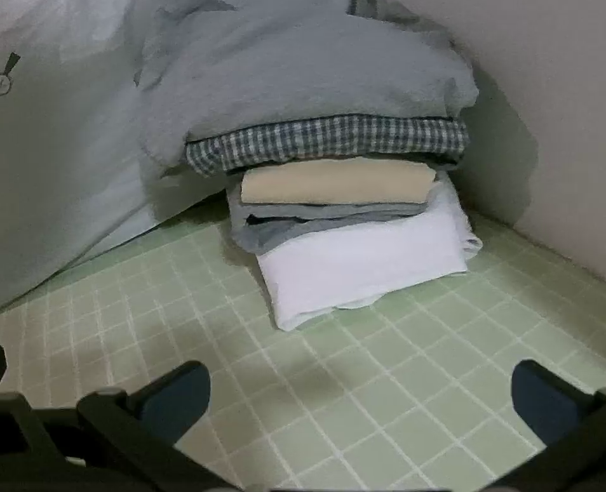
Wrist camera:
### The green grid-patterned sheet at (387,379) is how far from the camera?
38.8 centimeters

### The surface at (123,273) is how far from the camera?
60.8 centimeters

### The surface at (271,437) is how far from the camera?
35.6 centimeters

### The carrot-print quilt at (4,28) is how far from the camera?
40.0 centimeters

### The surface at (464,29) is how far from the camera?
48.2 centimeters

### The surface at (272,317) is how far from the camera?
48.5 centimeters

